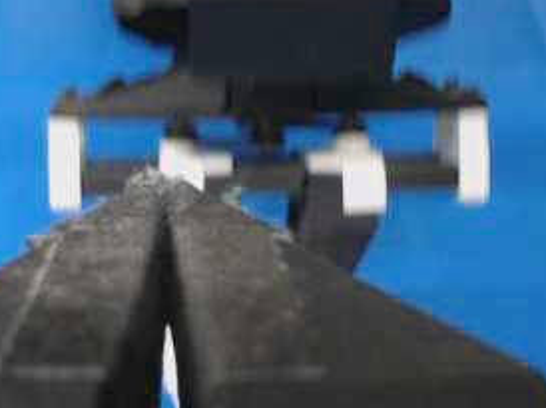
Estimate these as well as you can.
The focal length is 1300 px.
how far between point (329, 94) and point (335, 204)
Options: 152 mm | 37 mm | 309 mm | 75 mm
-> 37 mm
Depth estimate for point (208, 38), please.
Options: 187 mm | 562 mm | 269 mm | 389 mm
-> 389 mm
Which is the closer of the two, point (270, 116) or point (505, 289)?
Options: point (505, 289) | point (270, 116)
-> point (270, 116)
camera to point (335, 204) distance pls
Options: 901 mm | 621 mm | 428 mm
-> 428 mm
